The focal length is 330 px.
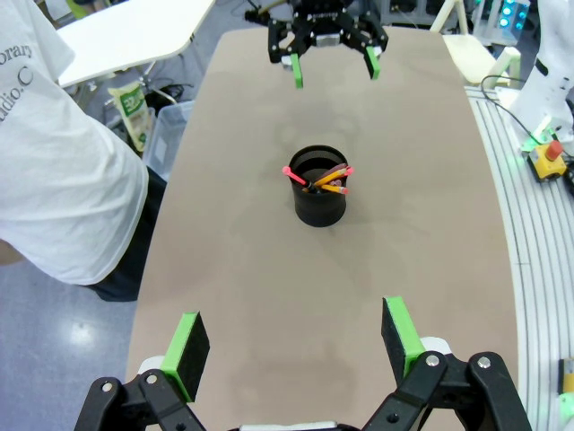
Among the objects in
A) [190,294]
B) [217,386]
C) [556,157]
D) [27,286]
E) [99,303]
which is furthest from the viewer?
[27,286]

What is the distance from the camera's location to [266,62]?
0.705 m

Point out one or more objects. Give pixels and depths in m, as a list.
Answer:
- pinkish-red pen [294,177]: 0.424 m

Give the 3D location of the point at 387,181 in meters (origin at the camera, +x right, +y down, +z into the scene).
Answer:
(0.167, -0.068, 0.529)

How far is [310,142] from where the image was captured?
58.4 centimetres

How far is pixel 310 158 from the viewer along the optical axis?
0.459 m

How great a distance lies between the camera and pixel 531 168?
0.650 m

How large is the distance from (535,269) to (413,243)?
1.142ft

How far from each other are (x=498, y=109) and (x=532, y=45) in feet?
8.272

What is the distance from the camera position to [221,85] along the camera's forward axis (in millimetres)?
687

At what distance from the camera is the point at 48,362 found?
4.518ft

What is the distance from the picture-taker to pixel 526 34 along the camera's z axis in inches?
84.91

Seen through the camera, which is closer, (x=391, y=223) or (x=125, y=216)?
(x=391, y=223)

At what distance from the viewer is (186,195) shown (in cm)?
56.5

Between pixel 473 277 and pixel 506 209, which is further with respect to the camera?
pixel 506 209

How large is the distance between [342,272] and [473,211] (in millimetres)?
250

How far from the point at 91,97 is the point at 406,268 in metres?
3.017

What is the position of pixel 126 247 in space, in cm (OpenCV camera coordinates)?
(-35.7, 5.5, 65.8)
